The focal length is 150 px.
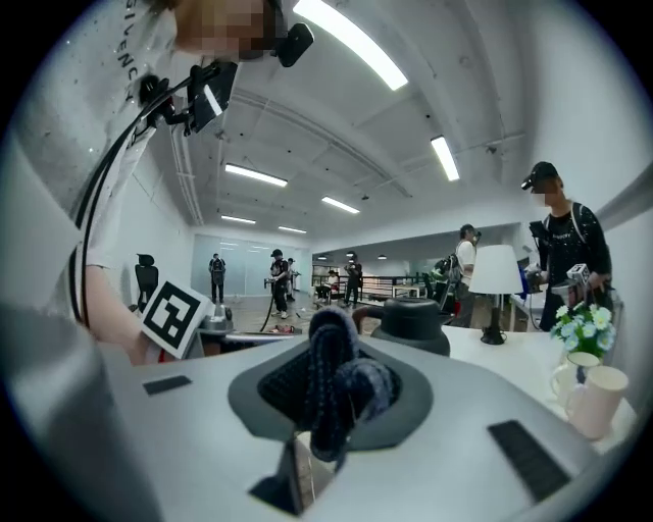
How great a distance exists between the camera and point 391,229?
4885mm

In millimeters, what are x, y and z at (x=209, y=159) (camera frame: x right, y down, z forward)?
(-3081, -2512, 2865)

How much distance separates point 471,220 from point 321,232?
575.8 cm

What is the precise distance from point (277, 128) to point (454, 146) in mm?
3418

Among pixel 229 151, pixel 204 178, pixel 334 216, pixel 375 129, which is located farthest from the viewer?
pixel 334 216

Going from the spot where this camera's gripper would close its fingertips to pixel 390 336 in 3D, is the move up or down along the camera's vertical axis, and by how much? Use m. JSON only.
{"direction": "down", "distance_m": 0.068}

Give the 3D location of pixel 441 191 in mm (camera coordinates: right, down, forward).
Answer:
(3078, -1919, 3606)

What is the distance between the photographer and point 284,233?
21.270 ft

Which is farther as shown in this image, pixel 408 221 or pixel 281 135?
pixel 408 221

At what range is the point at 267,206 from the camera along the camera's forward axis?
19.081 ft

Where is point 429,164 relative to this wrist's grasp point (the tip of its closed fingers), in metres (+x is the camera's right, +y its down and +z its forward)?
(1.903, -1.904, 2.336)

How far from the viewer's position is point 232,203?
5.07 metres

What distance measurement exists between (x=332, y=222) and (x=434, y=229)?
4.17 metres

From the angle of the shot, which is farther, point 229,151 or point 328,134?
point 229,151

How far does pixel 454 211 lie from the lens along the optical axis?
337.9cm

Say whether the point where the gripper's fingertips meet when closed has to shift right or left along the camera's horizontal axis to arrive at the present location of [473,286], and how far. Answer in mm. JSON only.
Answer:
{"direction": "right", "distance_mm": 564}

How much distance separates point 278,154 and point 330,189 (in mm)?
1928

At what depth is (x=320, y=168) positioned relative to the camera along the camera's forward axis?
365.0 cm

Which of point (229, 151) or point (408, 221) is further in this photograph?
point (408, 221)

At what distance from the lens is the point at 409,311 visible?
208mm

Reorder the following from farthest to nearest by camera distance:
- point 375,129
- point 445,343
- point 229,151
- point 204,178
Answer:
1. point 204,178
2. point 229,151
3. point 375,129
4. point 445,343

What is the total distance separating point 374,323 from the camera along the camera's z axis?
10.232 ft

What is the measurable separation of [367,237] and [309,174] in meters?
2.98

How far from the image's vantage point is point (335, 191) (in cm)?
465.5

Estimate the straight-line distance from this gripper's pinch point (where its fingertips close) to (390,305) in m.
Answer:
0.17

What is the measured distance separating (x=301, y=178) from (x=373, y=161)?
6.853 ft

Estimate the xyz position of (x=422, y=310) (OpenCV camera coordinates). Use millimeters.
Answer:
(132, 75, 200)
